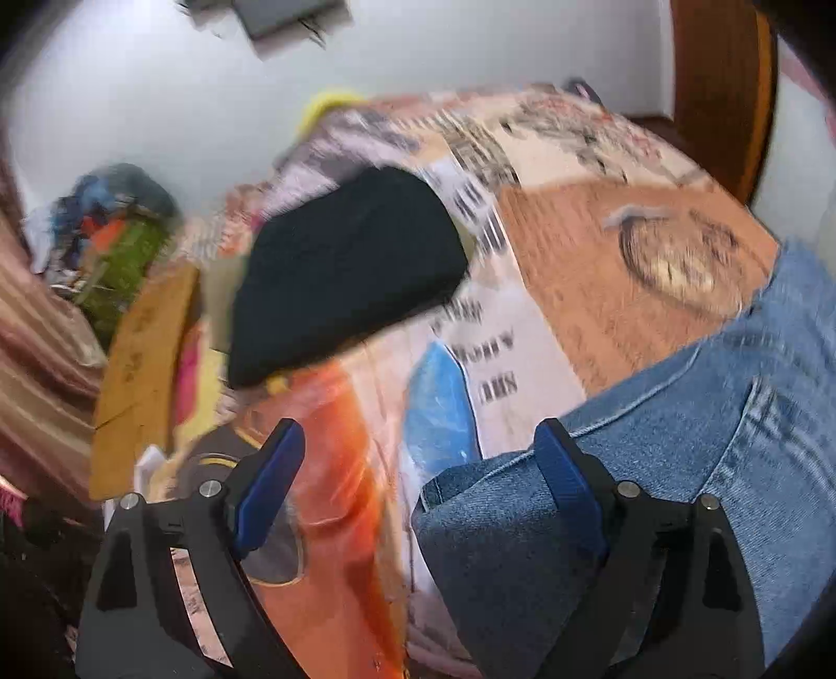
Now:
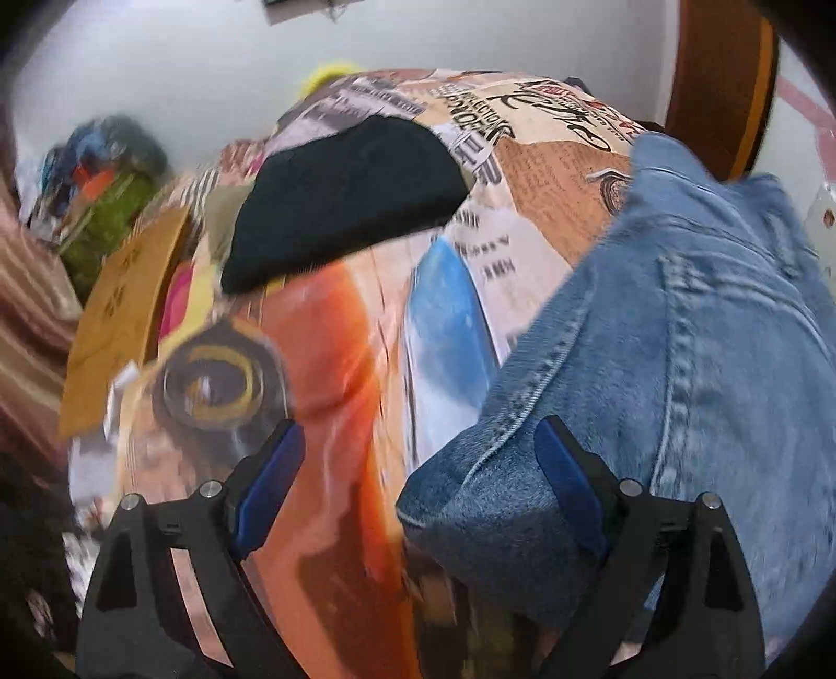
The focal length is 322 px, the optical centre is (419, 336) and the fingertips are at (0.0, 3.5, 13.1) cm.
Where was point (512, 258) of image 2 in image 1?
[515, 373]
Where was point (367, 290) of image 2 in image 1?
[365, 398]
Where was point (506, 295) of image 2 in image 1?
[504, 425]
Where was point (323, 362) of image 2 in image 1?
[325, 482]
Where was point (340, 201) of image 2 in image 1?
[335, 282]
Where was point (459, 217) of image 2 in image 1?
[457, 310]
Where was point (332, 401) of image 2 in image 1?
[336, 520]
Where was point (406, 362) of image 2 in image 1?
[403, 490]
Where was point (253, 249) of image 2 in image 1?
[252, 340]
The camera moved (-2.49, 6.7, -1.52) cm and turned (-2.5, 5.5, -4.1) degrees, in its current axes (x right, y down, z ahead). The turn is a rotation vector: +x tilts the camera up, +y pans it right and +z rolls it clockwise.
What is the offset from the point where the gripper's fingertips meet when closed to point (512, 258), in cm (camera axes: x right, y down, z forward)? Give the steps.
Same point in image 1: (515, 373)
Lens distortion: small
Corrected for the turn = (515, 373) rotated by (2.5, -5.5, 4.1) degrees = (480, 364)
Disparity in y = 364 − 258 = 106 px
Pixels from centre = 364 − 336 = 28 px
Depth = (focal length × move down − pixels from centre × move ahead) / disparity = (322 × 6.7 − 28 × (-1.52)) / 106 = (2157.4 − (-42.56)) / 106 = 2199.96 / 106 = 20.8 cm
Right of the camera ≈ 6.3 cm
Down from the camera ≈ -5.3 cm
From the fingertips = (right, down, depth) − fingertips = (6.3, -5.3, 20.8) − (0.0, 3.5, 13.1) = (6.3, -8.8, 7.7) cm
Between the fingers? no
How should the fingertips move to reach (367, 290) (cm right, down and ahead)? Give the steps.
Same point in image 1: (365, 398)
Lens distortion: small
Corrected for the turn = (365, 398) rotated by (2.5, -5.5, 4.1) degrees = (329, 380)
Disparity in y = 380 − 290 = 90 px
Pixels from centre = 380 − 336 = 44 px
Depth = (focal length × move down − pixels from centre × move ahead) / disparity = (322 × 6.7 − 44 × (-1.52)) / 90 = (2157.4 − (-66.88)) / 90 = 2224.28 / 90 = 24.7 cm
Right of the camera = (x − centre x) × depth / focal length = (367 − 419) × 24.7 / 322 = -4.0 cm
Down from the camera = (y − centre y) × depth / focal length = (290 − 336) × 24.7 / 322 = -3.5 cm
From the fingertips = (right, down, depth) − fingertips = (-4.0, -3.5, 24.7) − (0.0, 3.5, 13.1) = (-4.0, -7.0, 11.6) cm
Between the fingers? no
